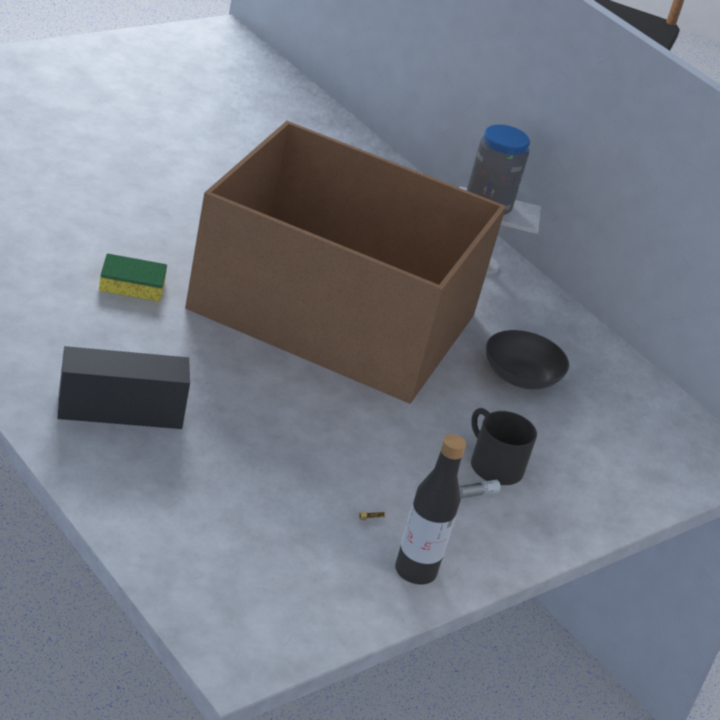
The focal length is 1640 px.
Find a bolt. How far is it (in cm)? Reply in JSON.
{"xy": [371, 515], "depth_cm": 231.0}
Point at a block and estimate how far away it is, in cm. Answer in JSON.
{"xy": [123, 387], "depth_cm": 233.3}
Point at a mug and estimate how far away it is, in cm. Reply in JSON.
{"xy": [502, 446], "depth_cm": 239.3}
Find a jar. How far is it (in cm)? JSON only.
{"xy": [500, 165], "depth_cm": 275.0}
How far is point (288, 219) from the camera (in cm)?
283.0
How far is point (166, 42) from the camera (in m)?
3.367
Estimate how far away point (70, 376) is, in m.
2.310
